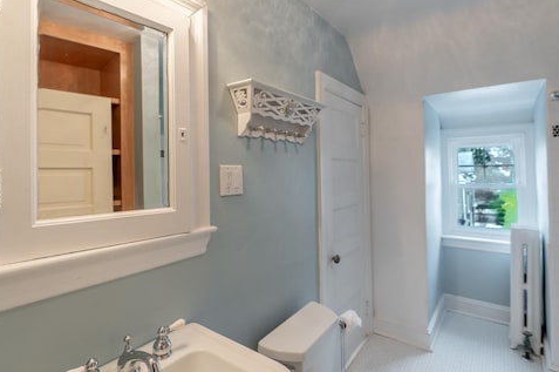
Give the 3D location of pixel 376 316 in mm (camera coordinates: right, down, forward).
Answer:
(802, 1062, 2650)

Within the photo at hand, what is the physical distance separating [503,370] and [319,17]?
8.68 ft

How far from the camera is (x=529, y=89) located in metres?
2.10

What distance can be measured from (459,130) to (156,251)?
318cm

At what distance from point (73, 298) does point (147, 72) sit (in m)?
0.72

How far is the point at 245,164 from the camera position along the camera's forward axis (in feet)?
4.47

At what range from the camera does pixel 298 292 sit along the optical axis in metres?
1.71

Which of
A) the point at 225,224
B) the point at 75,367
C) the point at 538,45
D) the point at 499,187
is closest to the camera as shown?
the point at 75,367

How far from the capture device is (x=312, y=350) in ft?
4.38

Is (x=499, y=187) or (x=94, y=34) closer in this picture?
(x=94, y=34)

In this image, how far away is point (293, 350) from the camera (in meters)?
1.27

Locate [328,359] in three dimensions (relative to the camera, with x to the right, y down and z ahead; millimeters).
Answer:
(224, 788, 1482)

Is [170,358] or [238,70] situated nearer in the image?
[170,358]

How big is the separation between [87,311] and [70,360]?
12 centimetres

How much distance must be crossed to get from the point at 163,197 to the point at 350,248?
160 cm

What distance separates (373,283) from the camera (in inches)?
104

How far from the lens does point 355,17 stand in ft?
6.39

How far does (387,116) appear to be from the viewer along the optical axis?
2476 millimetres

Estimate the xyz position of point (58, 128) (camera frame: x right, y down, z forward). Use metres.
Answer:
(-0.60, -0.16, 0.82)

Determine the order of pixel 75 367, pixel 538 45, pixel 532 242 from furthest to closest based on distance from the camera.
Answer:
pixel 532 242 > pixel 538 45 > pixel 75 367

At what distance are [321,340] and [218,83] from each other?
3.91ft

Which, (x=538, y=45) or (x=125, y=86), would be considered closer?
(x=125, y=86)

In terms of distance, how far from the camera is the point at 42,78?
0.78m
